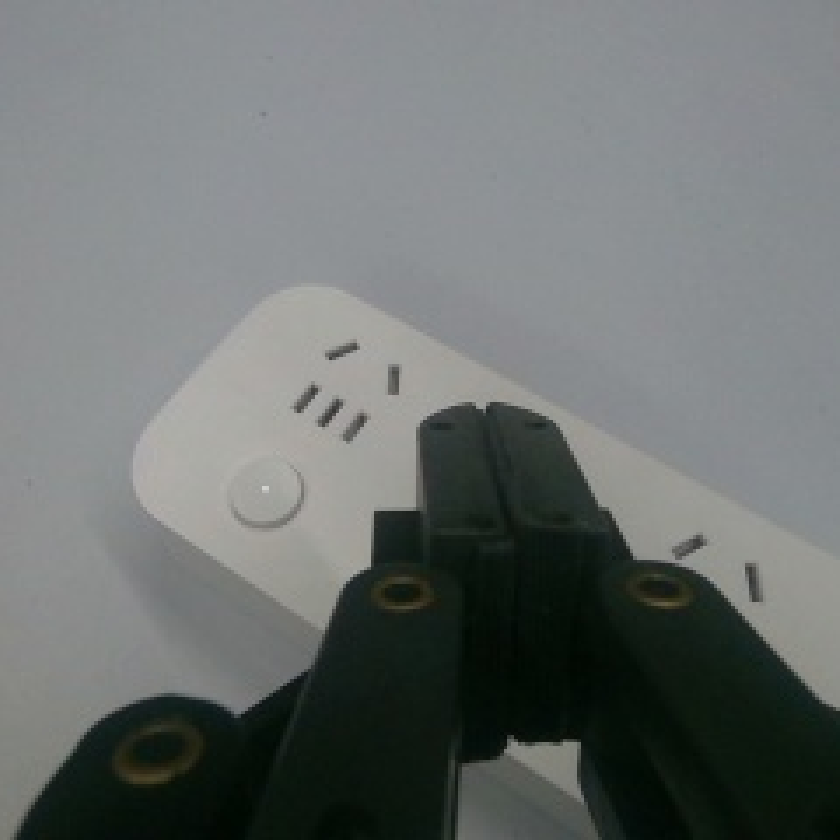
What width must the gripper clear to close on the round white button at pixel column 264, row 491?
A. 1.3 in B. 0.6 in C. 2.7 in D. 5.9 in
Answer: B.
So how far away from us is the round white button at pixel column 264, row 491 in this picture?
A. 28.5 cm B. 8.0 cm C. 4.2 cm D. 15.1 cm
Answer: D.
